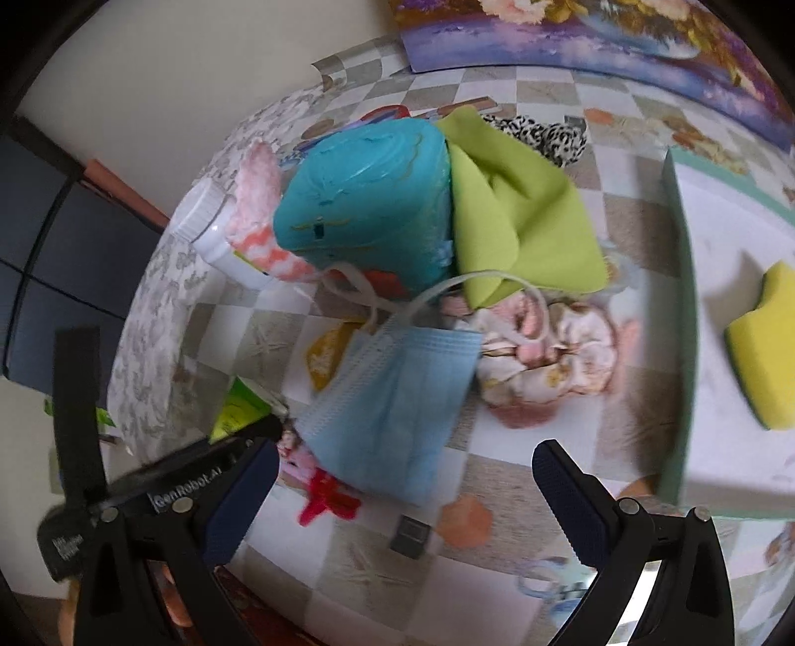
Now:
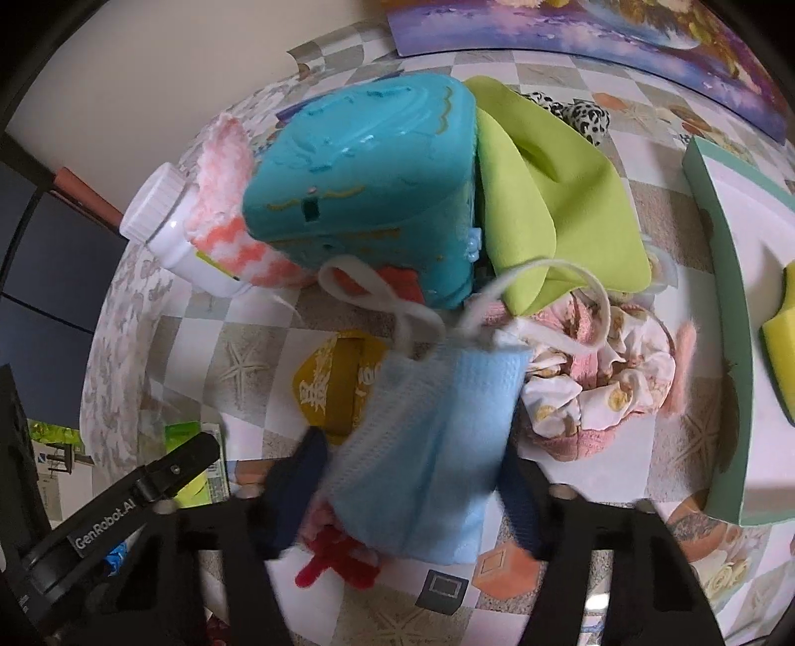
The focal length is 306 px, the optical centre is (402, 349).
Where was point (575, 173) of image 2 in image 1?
[541, 191]
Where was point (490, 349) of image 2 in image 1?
[445, 331]
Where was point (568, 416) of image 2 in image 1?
[510, 388]
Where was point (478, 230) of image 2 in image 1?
[449, 242]
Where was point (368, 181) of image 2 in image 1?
[355, 214]
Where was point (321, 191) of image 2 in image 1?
[325, 219]
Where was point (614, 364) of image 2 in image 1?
[556, 350]
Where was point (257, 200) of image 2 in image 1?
[284, 222]
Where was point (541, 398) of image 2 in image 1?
[489, 372]
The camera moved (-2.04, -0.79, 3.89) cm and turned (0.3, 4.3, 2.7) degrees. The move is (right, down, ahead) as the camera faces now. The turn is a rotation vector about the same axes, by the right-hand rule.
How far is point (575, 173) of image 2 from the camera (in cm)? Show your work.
Same point in image 1: (541, 191)
Lens distortion: too large to triangulate
Depth ≈ 11.5 cm
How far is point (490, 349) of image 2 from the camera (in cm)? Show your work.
Same point in image 1: (445, 331)
Lens distortion: small
Without the rotation = (445, 331) rotated by (-0.3, -4.3, -2.7) degrees = (421, 331)
Parallax in x = 421 − 490 = -69 px
Pixels from centre = 421 − 402 = 19 px
Depth = (focal length × move right − pixels from centre × move ahead) ÷ parallax = (306 × (-2.04) − 19 × 3.89) ÷ (-69) = (-624.24 − 73.91) ÷ (-69) = -698.15 ÷ (-69) = 10.1 cm
